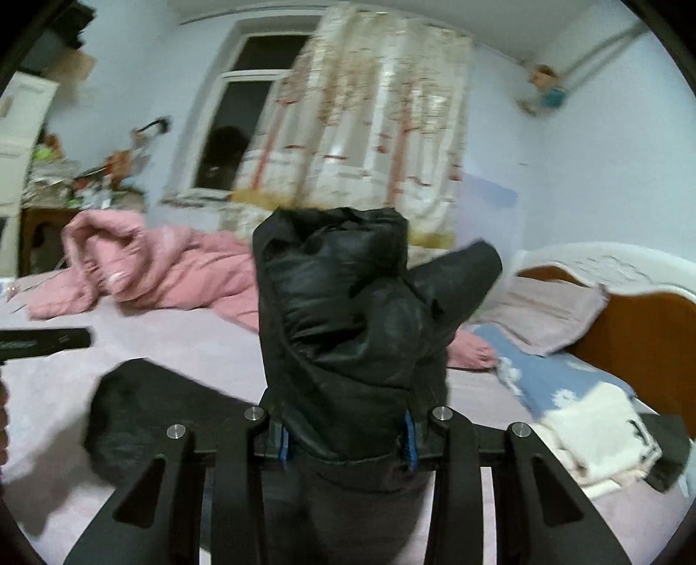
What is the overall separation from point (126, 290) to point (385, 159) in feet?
3.94

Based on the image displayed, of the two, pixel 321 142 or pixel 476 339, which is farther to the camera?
pixel 321 142

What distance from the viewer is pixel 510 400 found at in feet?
1.76

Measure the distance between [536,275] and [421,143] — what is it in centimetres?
91.7

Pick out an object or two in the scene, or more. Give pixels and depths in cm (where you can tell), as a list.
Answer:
- jacket (343, 322)
- pillow (547, 313): 79.2 cm
- wooden headboard (643, 343)
- blue blanket (543, 374): 55.3 cm

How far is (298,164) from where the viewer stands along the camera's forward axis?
1179 millimetres

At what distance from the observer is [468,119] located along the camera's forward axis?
1247 mm

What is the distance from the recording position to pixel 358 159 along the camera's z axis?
1189 mm

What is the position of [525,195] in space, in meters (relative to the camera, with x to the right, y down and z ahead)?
(1.111, -0.612, 1.312)

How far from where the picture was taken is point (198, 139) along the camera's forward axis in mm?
1433

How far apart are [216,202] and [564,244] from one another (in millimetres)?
1888

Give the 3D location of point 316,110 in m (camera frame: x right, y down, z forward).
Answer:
(-0.156, -0.946, 1.143)

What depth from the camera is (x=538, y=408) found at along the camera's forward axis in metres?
0.47

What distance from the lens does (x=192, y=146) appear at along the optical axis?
143.5 centimetres

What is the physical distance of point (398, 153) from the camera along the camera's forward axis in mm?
1237

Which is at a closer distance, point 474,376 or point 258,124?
point 474,376

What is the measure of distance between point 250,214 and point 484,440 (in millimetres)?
1345

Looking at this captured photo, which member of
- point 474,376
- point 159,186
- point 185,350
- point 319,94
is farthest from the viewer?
point 159,186
